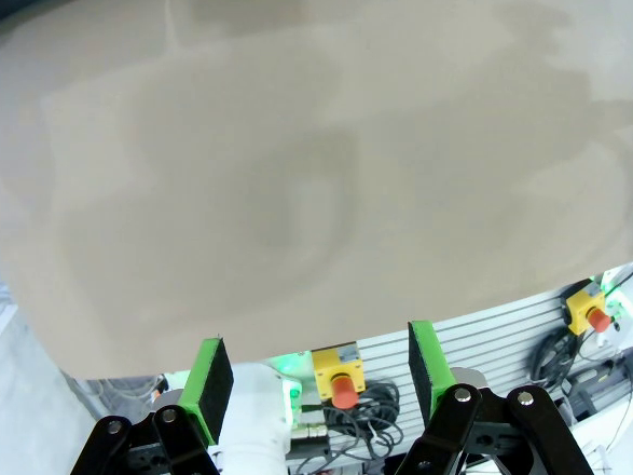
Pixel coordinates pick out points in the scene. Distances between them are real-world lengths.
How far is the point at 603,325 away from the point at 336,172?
1.949 ft

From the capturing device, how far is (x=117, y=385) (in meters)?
1.532

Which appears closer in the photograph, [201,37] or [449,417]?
[449,417]

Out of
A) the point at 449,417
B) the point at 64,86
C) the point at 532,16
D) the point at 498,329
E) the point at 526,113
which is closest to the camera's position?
the point at 449,417

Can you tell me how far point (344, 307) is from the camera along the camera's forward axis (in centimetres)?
40.3

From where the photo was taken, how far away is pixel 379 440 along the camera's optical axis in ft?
2.383

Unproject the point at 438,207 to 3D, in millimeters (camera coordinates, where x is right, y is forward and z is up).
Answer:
(117, 364, 28)

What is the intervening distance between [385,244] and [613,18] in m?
0.365

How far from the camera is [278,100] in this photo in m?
0.299

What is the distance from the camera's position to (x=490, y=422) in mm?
89

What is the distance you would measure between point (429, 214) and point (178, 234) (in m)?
0.236

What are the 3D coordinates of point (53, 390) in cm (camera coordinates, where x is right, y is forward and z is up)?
(-117.3, 137.8, -68.4)

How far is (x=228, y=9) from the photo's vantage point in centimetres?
25.8

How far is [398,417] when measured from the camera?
739 mm

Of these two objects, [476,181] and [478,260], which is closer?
[476,181]

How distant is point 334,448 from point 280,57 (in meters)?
0.758

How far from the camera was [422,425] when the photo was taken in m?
0.766

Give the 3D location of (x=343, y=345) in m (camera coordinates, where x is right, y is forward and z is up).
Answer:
(0.041, 0.583, -0.165)

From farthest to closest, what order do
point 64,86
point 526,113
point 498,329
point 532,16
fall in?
point 498,329 > point 526,113 > point 532,16 > point 64,86

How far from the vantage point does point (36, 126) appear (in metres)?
0.270

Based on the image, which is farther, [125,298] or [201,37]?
[125,298]

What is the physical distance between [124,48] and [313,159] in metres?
0.183

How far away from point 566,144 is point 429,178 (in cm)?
16.9
